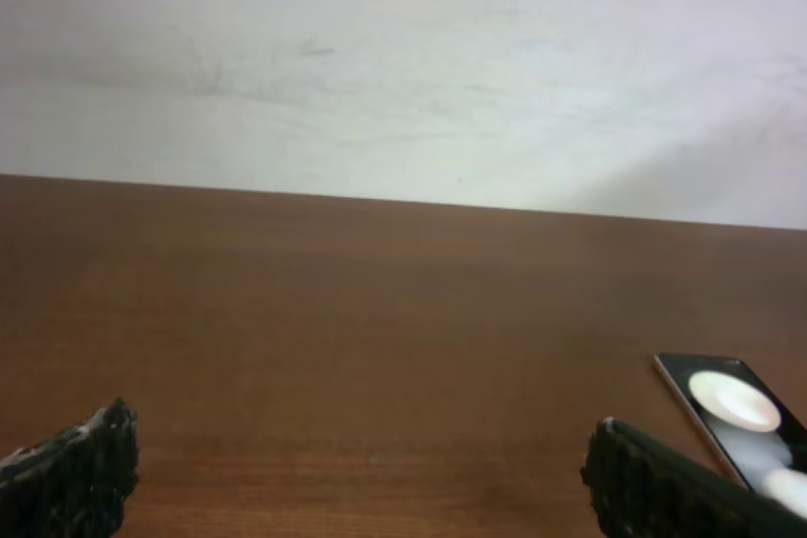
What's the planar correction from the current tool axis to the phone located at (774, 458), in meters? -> Right by 0.259 meters; down by 0.171 meters.
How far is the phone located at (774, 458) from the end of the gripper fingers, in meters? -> 0.346 meters.
